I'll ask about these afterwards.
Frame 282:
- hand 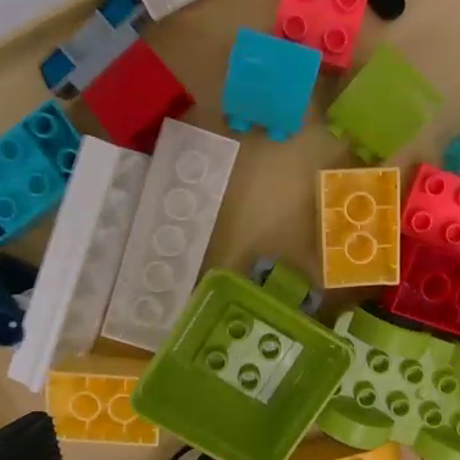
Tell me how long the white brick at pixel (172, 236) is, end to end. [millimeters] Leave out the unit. 98
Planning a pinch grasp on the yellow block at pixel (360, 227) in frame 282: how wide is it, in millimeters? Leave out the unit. 33
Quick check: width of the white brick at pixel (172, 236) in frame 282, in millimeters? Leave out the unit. 33
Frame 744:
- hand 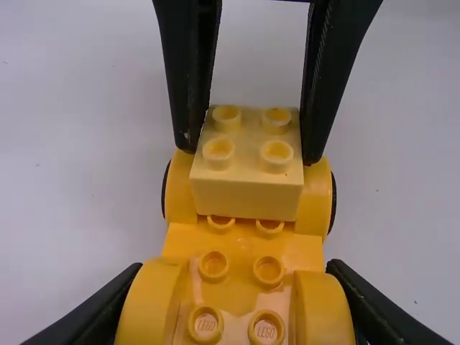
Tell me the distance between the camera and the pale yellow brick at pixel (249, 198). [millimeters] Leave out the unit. 86
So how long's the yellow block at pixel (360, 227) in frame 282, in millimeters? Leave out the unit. 48
